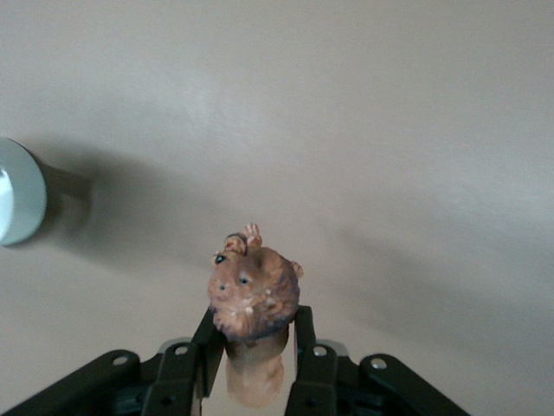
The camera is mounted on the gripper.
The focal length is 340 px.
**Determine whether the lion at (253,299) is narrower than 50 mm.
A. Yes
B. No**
A

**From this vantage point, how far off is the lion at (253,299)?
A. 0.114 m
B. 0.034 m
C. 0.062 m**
A

